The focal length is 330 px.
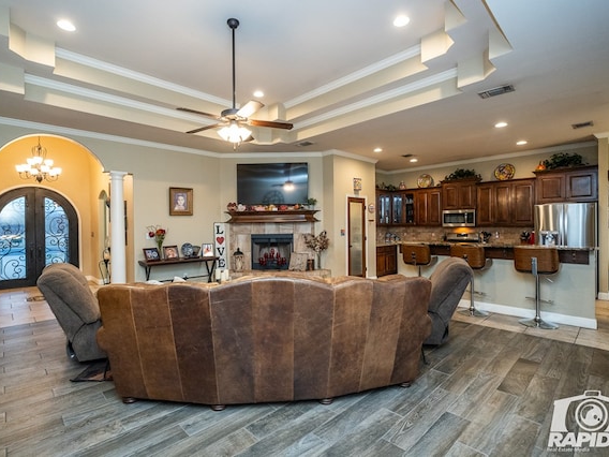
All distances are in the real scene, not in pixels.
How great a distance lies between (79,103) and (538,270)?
6.48 meters

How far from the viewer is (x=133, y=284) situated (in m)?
2.44

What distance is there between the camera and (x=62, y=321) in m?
2.98

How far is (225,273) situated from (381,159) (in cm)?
491

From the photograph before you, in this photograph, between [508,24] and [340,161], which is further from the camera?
[340,161]

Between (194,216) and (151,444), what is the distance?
490 centimetres

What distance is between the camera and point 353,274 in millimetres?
7227

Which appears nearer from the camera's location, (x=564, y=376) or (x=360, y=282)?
(x=360, y=282)

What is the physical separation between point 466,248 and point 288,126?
335 centimetres

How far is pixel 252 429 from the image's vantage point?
7.46 feet

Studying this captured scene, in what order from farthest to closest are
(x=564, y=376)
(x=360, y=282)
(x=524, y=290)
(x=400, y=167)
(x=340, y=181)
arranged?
(x=400, y=167)
(x=340, y=181)
(x=524, y=290)
(x=564, y=376)
(x=360, y=282)

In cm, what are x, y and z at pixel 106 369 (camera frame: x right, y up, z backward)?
(-187, -133, -304)

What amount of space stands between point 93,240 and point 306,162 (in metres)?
5.66

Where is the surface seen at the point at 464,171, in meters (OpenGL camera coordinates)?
(3.82, 1.37, -7.98)

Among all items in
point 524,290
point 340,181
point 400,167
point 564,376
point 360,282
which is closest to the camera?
point 360,282

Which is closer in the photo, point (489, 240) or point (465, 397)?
point (465, 397)

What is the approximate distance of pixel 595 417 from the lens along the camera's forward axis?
249cm

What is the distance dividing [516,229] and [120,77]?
8.13 m

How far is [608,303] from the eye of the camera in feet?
19.2

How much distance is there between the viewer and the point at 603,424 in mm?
2409

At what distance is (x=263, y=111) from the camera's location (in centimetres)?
546

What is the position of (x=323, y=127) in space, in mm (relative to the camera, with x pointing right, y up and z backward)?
(307, 1686, -5478)

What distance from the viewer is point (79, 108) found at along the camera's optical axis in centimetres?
422
